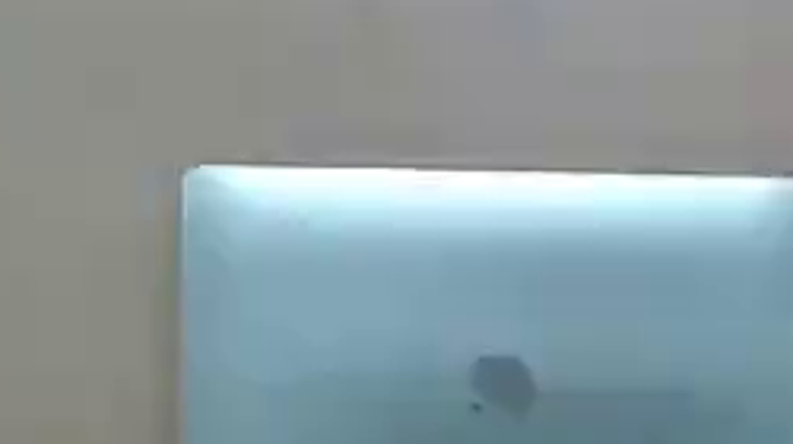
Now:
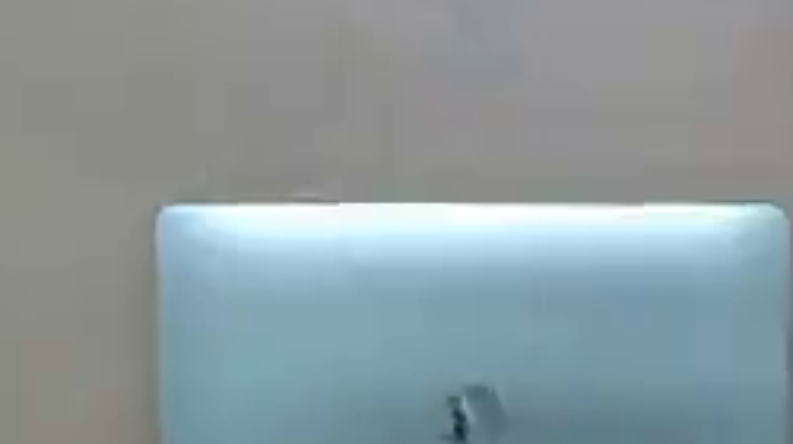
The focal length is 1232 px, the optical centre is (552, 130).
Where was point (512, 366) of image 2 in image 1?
[538, 338]
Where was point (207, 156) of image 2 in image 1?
[233, 118]
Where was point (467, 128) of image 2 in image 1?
[498, 95]
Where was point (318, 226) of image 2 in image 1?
[345, 191]
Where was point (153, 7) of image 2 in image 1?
out of view
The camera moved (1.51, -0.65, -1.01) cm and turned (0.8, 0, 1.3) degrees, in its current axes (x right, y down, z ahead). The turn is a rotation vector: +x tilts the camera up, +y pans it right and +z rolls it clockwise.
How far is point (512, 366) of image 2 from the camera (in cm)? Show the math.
Match in image 1: (538, 338)
Lens distortion: small
Corrected for the turn = (538, 338) rotated by (-0.8, 0, -1.3) degrees = (543, 356)
Disparity in x = 543 - 512 = 31 px
Pixels from centre = 543 - 552 = -9 px
Depth = (focal length * move right - pixels from centre * move ahead) / disparity = (1232 * 1.51 - (-9) * (-1.01)) / 31 = (1860.32 - 9.09) / 31 = 1851.23 / 31 = 59.7 cm
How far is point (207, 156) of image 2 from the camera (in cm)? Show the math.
Match in image 1: (233, 118)
Lens distortion: small
Corrected for the turn = (233, 118) rotated by (-0.8, 0, -1.3) degrees = (233, 142)
Disparity in x = 233 - 207 = 26 px
Pixels from centre = 233 - 552 = -319 px
Depth = (focal length * move right - pixels from centre * move ahead) / disparity = (1232 * 1.51 - (-319) * (-1.01)) / 26 = (1860.32 - 322.19) / 26 = 1538.13 / 26 = 59.2 cm
